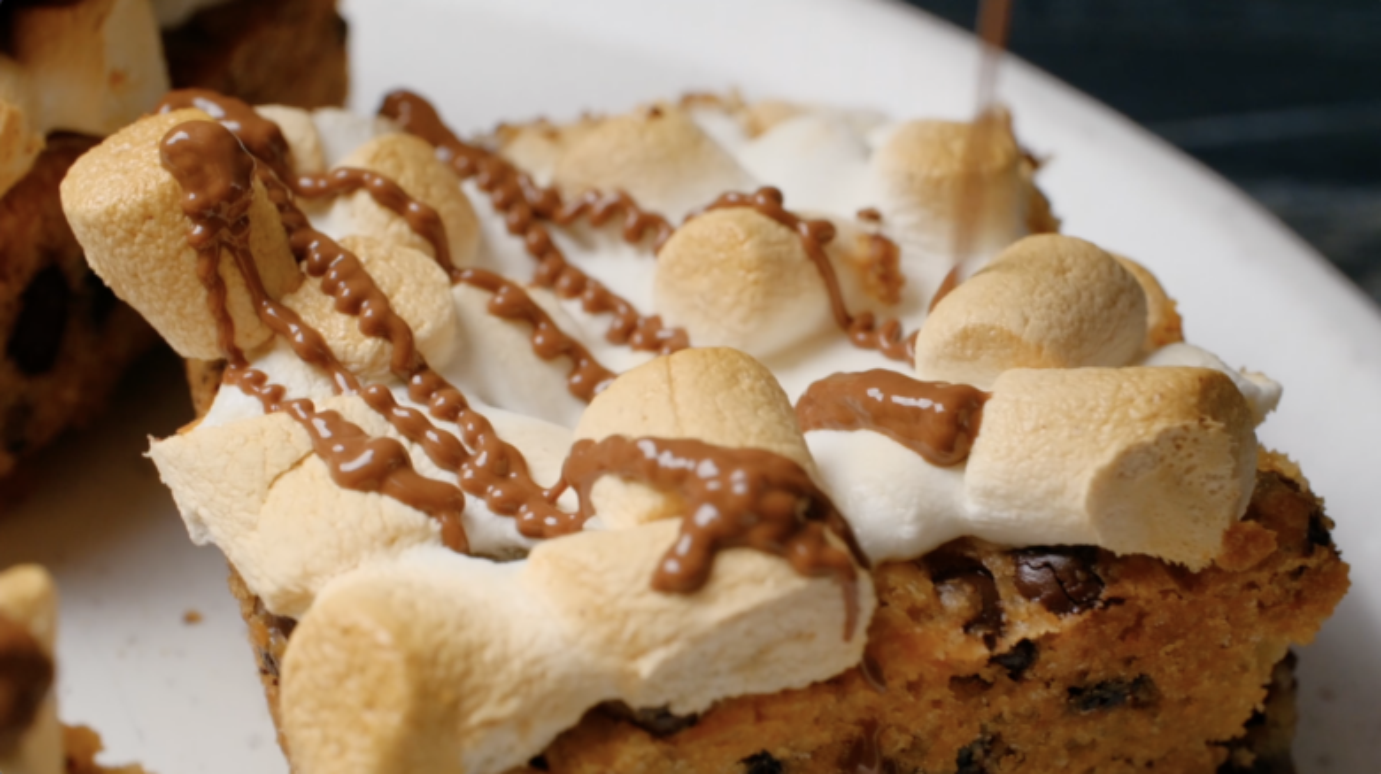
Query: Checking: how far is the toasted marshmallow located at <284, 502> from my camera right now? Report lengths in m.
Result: 0.158 m.
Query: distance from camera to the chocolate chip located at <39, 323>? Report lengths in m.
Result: 0.202 m.
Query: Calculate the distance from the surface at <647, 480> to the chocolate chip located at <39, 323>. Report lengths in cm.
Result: 8.2 cm.
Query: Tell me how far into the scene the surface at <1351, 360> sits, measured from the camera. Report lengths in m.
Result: 0.222 m.
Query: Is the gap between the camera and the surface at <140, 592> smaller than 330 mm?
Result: Yes.
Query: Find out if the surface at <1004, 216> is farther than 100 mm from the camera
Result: Yes.
